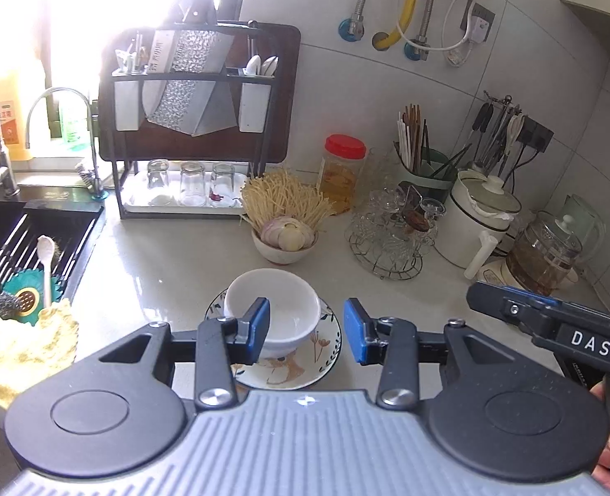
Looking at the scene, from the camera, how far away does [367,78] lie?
615 millimetres

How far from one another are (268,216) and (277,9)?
42.5 cm

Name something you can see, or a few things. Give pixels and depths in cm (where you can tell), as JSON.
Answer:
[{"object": "sink", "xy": [28, 247]}, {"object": "black rack", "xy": [192, 78], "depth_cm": 42.1}, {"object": "white bowl", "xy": [277, 309]}, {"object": "wire glass stand", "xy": [391, 238]}, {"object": "flower-patterned plate", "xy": [325, 346], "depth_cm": 41.5}]

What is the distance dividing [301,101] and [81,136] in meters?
0.575

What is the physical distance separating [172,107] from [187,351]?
487mm

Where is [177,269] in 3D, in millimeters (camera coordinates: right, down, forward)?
(-220, 38, 504)

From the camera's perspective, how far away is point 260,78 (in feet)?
1.482

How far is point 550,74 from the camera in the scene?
2.029 feet

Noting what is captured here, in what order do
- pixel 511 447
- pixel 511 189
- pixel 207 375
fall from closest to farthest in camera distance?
pixel 511 447
pixel 207 375
pixel 511 189

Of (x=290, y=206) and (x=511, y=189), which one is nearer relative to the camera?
(x=290, y=206)

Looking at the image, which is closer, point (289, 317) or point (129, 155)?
point (289, 317)

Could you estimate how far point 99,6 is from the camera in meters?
0.446

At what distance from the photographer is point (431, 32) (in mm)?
536

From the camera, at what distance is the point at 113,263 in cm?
47.6

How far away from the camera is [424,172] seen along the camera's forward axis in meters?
0.719

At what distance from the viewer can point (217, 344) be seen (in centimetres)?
8.5

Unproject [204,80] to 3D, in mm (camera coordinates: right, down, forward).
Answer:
(-165, -270, 433)

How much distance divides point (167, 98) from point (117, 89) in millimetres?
92
